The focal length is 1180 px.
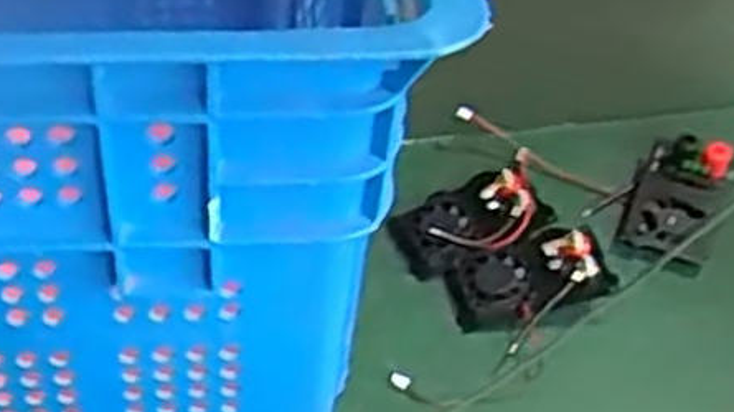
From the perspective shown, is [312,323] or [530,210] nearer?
[312,323]

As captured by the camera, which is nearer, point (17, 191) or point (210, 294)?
point (17, 191)

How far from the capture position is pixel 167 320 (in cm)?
48.8

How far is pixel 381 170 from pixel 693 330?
37.5 centimetres

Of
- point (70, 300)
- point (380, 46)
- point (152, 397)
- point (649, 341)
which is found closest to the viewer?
point (380, 46)

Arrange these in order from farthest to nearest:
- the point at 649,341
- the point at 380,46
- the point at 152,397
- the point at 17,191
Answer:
the point at 649,341 → the point at 152,397 → the point at 17,191 → the point at 380,46

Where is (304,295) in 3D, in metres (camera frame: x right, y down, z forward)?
(-0.026, 0.037, 0.487)

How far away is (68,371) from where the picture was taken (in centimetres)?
51.0

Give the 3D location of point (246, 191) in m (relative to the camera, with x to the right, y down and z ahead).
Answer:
(-0.044, -0.005, 0.428)

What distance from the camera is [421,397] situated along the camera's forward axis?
664 mm

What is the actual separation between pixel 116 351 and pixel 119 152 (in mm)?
125

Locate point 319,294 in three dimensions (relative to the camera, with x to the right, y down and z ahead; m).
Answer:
(-0.020, 0.037, 0.488)

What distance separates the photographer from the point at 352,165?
0.426m

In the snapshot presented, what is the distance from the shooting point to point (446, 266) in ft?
2.389

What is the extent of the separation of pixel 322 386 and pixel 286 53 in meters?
0.219

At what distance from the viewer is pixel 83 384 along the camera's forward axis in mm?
518

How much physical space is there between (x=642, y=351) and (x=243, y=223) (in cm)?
36.7

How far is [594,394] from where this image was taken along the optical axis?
706 millimetres

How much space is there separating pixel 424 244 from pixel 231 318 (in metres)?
0.259

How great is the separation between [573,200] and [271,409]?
311 millimetres

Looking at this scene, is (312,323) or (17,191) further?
(312,323)

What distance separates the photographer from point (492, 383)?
2.229 ft

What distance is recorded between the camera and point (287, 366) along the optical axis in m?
0.531
